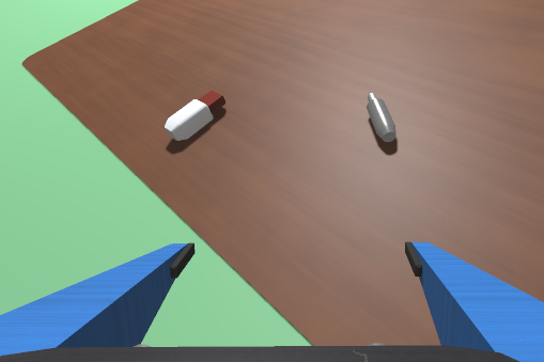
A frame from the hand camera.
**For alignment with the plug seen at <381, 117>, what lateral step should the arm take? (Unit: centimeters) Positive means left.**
-4.0

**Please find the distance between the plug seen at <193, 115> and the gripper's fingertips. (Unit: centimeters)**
15.6

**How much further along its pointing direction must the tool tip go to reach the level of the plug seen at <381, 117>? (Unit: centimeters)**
9.5

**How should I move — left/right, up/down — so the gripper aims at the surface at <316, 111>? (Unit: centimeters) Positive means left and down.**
(-0.2, -3.2)

